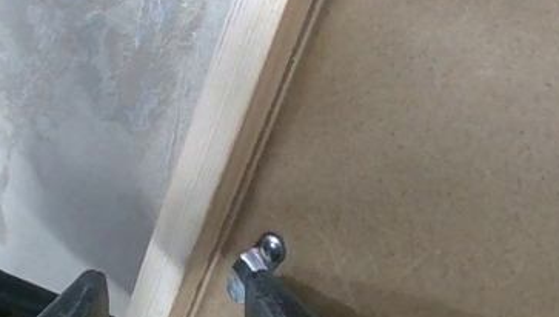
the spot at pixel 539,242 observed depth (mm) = 111
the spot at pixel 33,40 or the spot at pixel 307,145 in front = spot at pixel 307,145
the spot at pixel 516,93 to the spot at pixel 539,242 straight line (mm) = 24
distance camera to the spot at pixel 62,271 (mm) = 234
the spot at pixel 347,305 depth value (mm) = 137
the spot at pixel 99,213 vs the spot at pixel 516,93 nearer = spot at pixel 516,93
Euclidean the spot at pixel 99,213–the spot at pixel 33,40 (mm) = 69
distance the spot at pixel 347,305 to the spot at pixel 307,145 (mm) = 34
